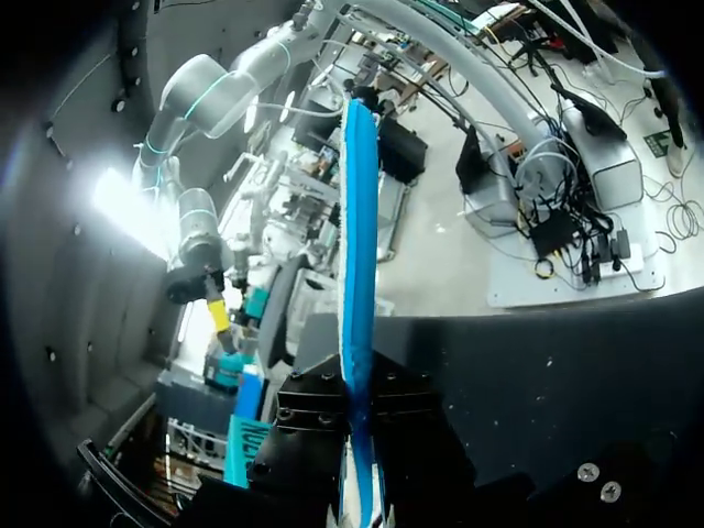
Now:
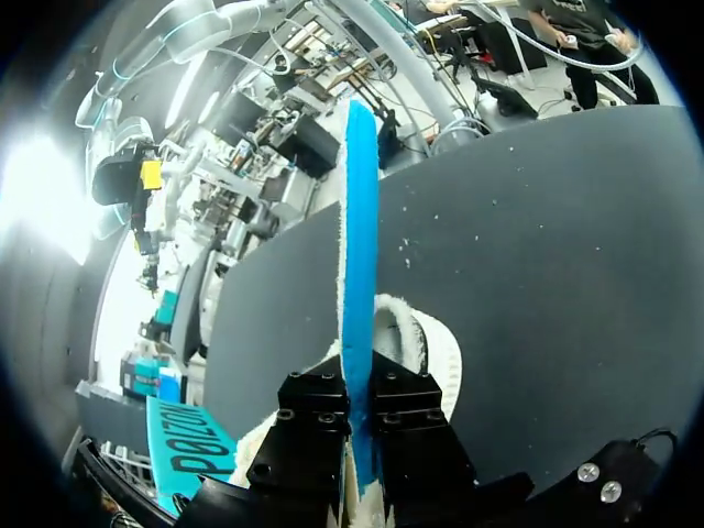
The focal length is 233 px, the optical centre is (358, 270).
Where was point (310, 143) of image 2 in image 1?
[395, 147]
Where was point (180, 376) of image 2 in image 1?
[263, 378]
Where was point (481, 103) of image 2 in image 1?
[565, 114]
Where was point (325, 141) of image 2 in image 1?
[410, 143]
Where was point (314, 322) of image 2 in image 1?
hidden
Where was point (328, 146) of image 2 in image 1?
[414, 149]
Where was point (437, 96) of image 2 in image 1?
[515, 110]
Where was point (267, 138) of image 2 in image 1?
hidden
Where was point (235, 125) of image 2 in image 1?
[315, 133]
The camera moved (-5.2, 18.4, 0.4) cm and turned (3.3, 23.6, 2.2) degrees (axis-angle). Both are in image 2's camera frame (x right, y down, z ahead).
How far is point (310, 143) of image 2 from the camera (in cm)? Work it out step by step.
Same point in image 1: (395, 147)
Lens distortion: too large to triangulate
Depth ~ 182.0 cm
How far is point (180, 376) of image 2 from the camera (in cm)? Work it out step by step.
Same point in image 1: (263, 378)
Lens distortion: too large to triangulate
Depth ~ 83.6 cm
